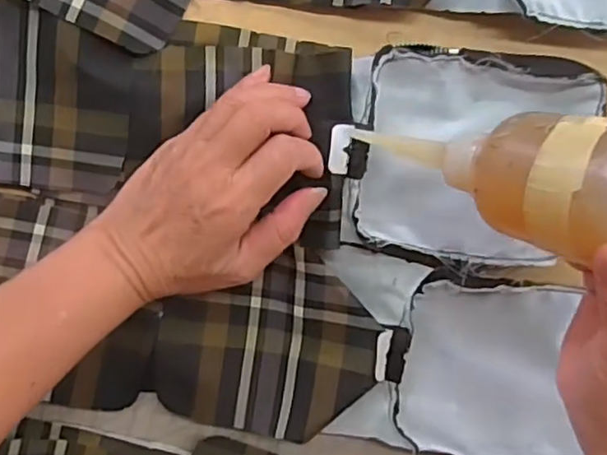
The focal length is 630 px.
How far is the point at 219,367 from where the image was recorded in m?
0.39

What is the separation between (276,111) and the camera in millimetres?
329

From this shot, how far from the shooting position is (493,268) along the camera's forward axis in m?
0.39

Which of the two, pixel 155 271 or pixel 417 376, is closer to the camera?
pixel 155 271

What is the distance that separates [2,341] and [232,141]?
0.15m

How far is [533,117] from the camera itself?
28.2 centimetres

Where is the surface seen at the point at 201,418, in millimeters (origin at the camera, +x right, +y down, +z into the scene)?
(-64, 115, 391)

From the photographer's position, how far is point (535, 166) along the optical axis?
0.879 ft

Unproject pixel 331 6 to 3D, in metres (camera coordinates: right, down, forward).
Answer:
(0.015, -0.127, 0.358)

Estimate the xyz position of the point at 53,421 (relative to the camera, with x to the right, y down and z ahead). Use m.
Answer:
(-0.160, 0.123, 0.399)

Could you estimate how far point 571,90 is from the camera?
0.36 m

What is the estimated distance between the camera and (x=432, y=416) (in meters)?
0.39

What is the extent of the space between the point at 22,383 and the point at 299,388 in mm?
161

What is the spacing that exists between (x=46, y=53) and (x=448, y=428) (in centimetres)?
32.5

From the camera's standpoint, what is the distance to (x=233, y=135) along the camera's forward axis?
12.70 inches

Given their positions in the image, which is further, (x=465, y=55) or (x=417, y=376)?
(x=417, y=376)

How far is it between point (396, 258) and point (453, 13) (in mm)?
146

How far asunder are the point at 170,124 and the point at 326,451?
0.742 ft

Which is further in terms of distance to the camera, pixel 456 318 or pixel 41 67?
pixel 456 318

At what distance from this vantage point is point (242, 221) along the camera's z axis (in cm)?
33.2

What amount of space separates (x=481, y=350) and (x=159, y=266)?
0.20 meters
